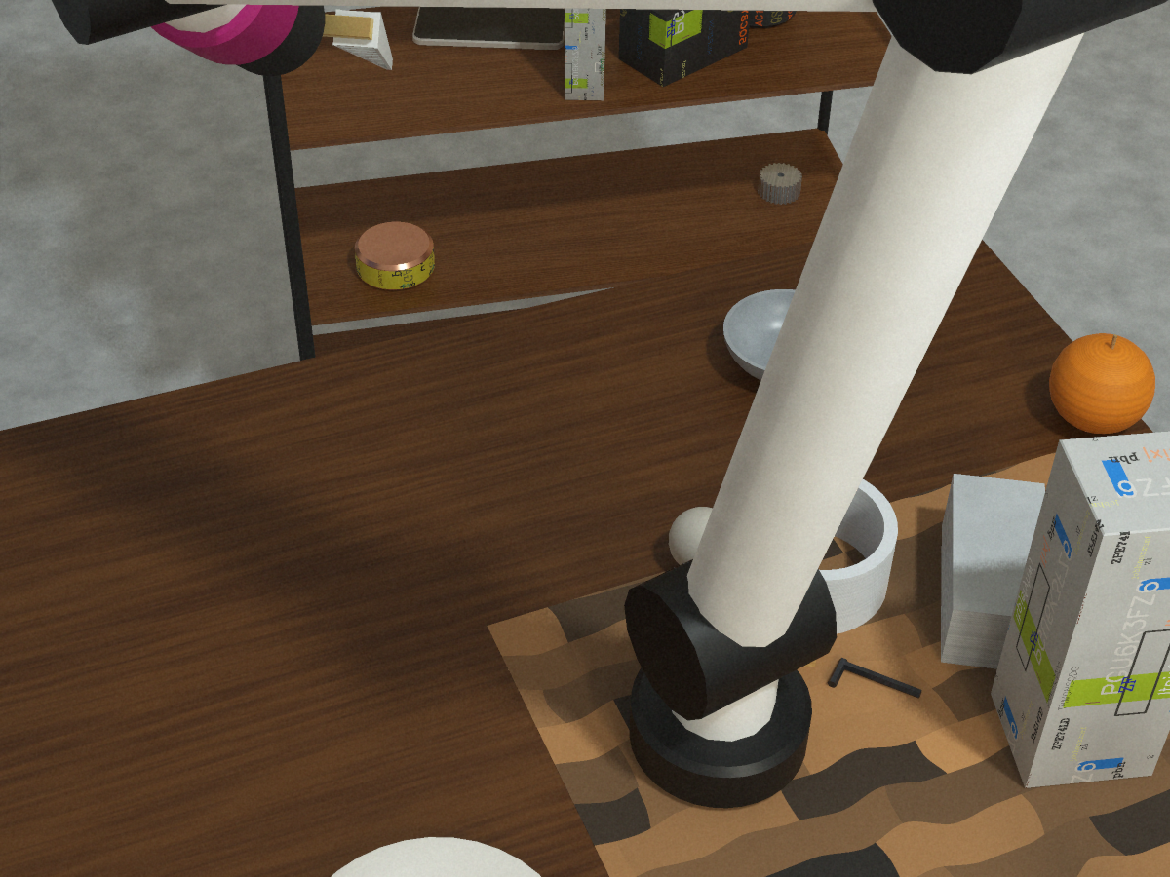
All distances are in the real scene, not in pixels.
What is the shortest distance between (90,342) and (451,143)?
2.308ft

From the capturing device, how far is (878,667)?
1011 millimetres

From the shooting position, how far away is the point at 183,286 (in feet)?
8.65

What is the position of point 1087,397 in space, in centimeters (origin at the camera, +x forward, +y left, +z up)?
(111.7, -31.5, 2.6)

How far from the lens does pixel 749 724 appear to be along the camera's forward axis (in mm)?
925

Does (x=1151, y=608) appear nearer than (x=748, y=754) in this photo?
Yes

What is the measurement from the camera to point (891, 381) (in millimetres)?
691

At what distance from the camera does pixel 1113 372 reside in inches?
43.81

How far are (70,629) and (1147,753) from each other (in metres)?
0.60

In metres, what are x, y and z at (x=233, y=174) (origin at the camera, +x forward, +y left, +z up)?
(2.842, 0.561, 0.421)

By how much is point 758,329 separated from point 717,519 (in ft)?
1.37

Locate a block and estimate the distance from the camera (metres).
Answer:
(984, 563), 1.008 metres

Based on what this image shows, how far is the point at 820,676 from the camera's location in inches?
39.61

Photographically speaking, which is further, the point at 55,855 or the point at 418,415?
the point at 418,415

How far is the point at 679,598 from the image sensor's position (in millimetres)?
870

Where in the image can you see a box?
(1093, 618)

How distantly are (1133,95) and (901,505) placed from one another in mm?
2166

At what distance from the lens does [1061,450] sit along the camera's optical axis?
2.822 ft
